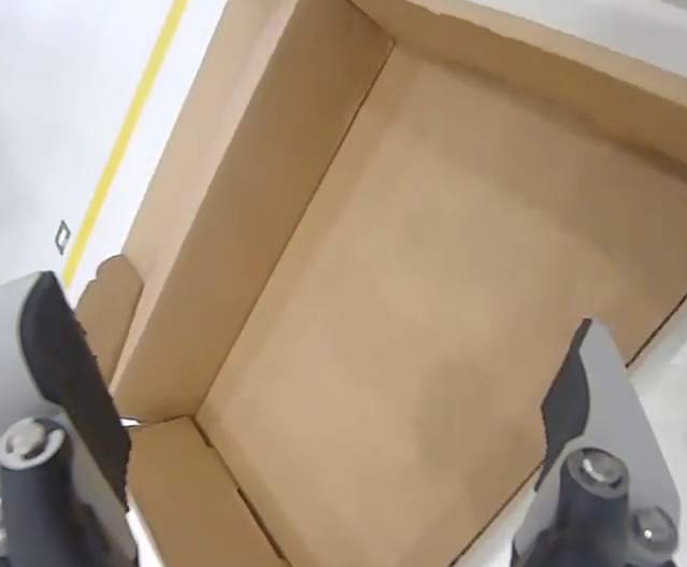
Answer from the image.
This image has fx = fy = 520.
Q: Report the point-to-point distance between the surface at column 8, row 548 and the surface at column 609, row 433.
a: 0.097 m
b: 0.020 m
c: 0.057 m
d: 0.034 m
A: a
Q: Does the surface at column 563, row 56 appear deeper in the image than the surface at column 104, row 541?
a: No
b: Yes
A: b
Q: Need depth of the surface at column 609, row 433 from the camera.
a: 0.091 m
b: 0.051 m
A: a
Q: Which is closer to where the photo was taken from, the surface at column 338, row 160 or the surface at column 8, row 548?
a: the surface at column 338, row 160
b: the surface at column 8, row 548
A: b
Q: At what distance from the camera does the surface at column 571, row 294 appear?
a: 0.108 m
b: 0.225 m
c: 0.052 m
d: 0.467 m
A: b
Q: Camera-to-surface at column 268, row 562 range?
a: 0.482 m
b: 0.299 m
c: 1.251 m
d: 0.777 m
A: b
